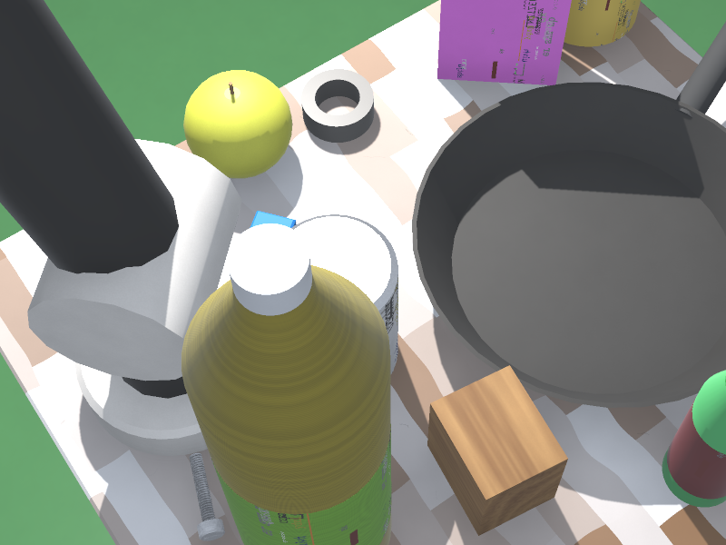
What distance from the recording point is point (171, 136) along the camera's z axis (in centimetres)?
192.3

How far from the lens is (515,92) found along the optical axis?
85.3 centimetres

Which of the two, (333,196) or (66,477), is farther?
(66,477)

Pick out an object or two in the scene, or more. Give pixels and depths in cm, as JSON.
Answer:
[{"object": "pan", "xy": [585, 238], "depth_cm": 78.5}, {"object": "bottle", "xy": [293, 396], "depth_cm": 45.7}]

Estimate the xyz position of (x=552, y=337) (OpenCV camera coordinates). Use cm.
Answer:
(12.1, 4.1, 74.9)

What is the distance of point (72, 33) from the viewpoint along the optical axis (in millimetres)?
2039

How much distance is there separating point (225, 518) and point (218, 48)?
4.686ft

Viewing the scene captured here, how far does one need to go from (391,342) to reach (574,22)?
0.298 m

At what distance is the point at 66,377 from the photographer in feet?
2.450

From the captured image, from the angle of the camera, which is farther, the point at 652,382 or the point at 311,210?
the point at 311,210

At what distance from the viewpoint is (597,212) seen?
795 mm

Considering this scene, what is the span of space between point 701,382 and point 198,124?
14.07 inches

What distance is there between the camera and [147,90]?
1.972 metres

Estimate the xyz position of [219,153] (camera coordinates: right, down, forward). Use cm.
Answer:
(-9.5, -7.9, 77.4)

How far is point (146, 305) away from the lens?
0.573m

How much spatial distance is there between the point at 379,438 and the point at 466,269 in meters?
0.272

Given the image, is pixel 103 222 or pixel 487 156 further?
pixel 487 156

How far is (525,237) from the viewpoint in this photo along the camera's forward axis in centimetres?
78.6
